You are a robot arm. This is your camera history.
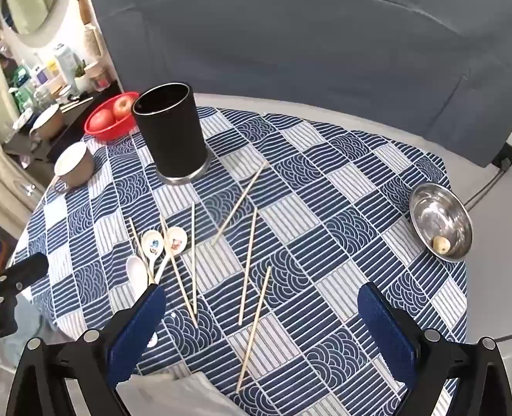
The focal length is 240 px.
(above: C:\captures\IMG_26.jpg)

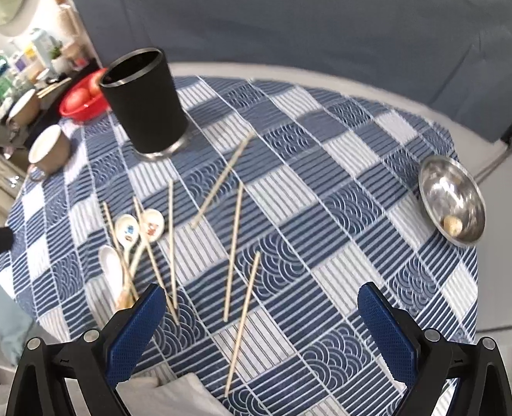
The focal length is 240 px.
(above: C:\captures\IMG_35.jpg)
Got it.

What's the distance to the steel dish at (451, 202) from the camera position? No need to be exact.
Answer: Roughly 32 centimeters
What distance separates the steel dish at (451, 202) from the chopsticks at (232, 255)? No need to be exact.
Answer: Roughly 39 centimeters
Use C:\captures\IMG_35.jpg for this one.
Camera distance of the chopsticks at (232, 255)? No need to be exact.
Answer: Roughly 30 centimeters
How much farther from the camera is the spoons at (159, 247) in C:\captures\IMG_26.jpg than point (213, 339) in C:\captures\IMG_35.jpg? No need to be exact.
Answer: 11 centimeters
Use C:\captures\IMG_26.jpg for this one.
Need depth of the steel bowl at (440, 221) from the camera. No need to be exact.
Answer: Roughly 37 centimeters
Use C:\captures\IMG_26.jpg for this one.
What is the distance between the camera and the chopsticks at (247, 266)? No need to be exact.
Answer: Roughly 35 centimeters
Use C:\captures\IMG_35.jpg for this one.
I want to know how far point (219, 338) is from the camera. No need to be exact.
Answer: Roughly 26 centimeters
